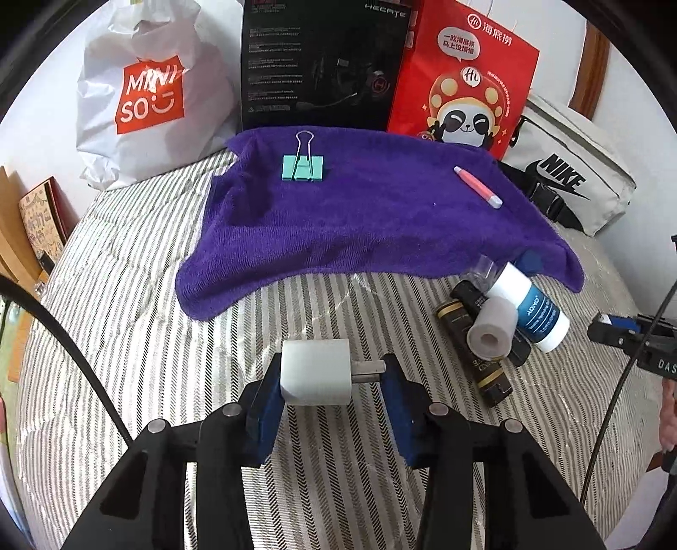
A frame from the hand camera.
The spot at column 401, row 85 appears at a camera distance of 0.262 meters.
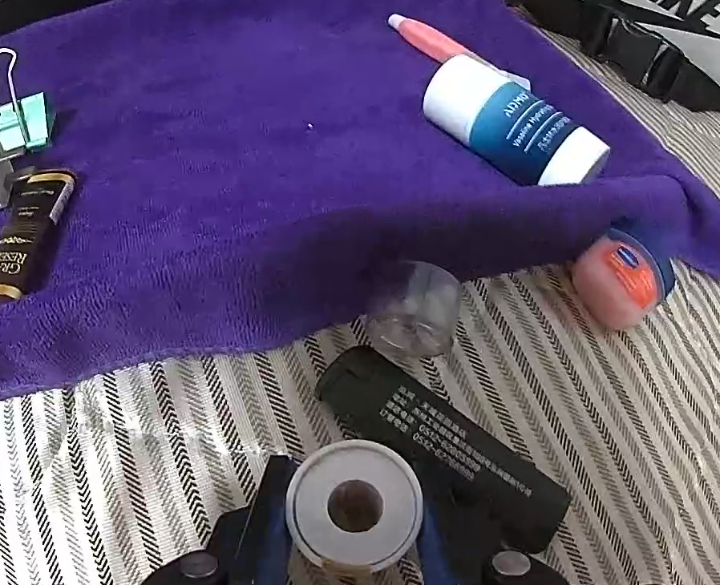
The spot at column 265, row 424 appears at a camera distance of 0.135 meters.
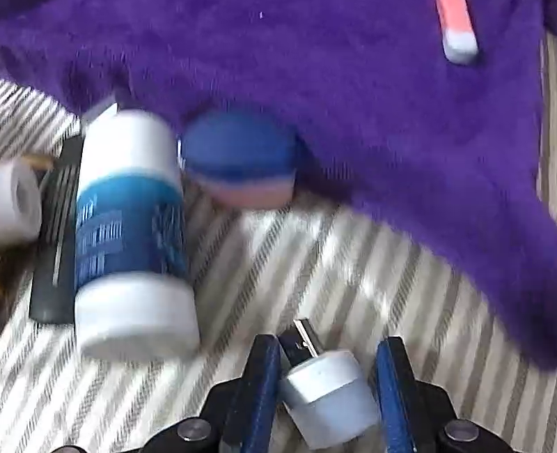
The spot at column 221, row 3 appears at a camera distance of 0.220 meters.
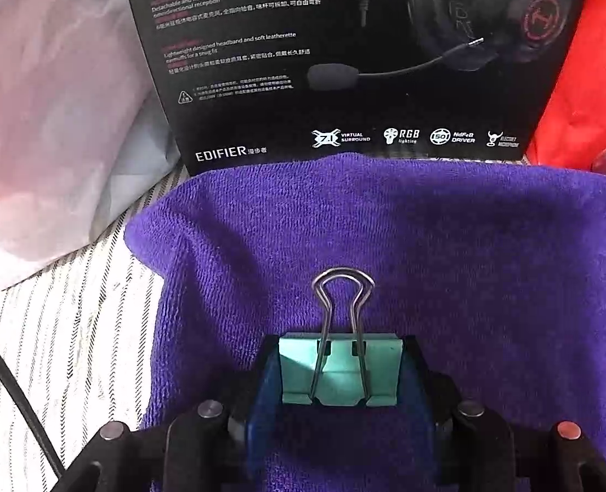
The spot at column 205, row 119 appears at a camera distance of 0.155 meters.
